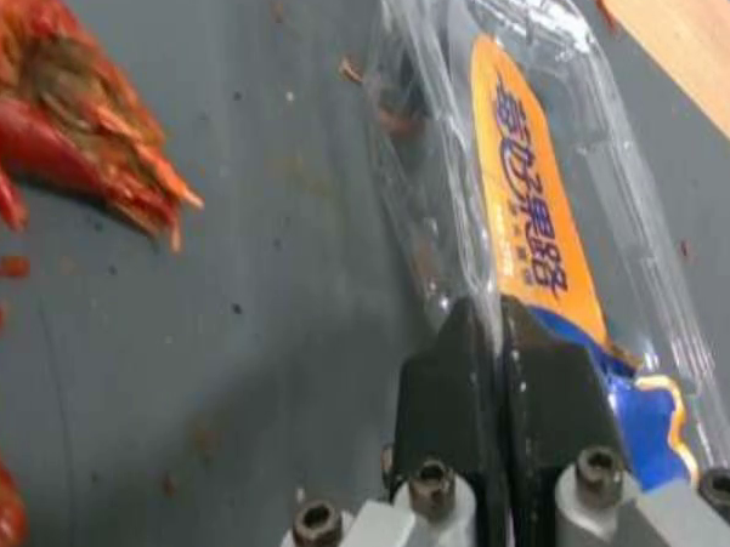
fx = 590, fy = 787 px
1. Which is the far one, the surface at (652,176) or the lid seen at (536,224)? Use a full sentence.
Ranking the surface at (652,176) and the lid seen at (536,224) by depth, the farther comes out as the surface at (652,176).
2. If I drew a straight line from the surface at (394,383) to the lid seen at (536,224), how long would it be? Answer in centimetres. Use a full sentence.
Between the surface at (394,383) and the lid seen at (536,224), the distance is 5.6cm.
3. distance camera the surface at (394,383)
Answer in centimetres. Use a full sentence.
From where the picture was taken, the surface at (394,383) is about 14.0cm away.
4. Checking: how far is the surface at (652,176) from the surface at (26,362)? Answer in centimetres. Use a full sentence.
The surface at (26,362) lies at a distance from the surface at (652,176) of about 27.1cm.
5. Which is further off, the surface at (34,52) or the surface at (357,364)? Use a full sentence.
Of the surface at (34,52) and the surface at (357,364), the more distant from the viewpoint is the surface at (357,364).
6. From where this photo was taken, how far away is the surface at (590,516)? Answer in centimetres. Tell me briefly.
The surface at (590,516) lies at roughly 8.8cm from the camera.
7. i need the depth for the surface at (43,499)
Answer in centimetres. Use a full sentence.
The camera sees the surface at (43,499) at a depth of 9.4cm.
